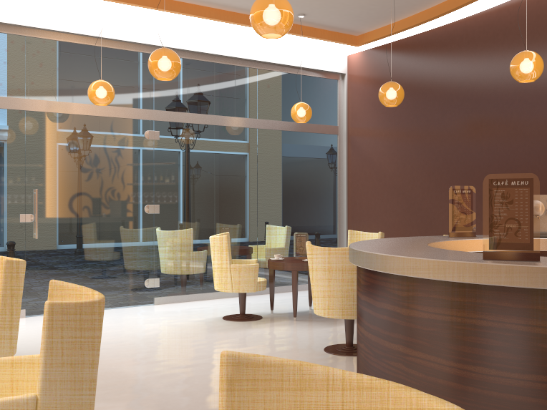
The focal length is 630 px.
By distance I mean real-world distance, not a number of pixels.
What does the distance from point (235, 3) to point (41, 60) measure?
253 cm

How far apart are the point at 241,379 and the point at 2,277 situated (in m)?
3.09

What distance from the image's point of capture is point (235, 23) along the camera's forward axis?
874 centimetres

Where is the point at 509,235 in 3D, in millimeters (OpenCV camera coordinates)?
(1125, 147, 2995)

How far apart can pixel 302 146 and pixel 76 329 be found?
777cm

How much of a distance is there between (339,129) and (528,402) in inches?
310

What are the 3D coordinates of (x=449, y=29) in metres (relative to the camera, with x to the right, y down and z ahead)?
(2.37, -2.36, 8.47)

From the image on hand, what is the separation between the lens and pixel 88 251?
8170 mm

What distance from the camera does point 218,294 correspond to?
917 cm

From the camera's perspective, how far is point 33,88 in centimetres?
781

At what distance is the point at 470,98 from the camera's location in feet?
26.6

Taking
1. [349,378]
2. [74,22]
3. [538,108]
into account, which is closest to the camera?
[349,378]

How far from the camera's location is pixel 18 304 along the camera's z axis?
430 centimetres

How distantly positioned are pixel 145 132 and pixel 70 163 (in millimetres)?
1082

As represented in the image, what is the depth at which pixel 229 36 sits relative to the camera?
917cm

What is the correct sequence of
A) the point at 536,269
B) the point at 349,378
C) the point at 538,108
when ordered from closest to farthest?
the point at 349,378 < the point at 536,269 < the point at 538,108

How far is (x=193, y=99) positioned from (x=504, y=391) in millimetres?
6885

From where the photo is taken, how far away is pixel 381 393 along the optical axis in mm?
1357

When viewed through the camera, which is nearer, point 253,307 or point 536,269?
point 536,269

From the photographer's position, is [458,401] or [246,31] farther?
[246,31]

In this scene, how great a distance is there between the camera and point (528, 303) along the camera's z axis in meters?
2.80

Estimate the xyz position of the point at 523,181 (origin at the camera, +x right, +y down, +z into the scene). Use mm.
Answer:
(1180, -112, 2967)

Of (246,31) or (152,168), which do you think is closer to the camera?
(152,168)
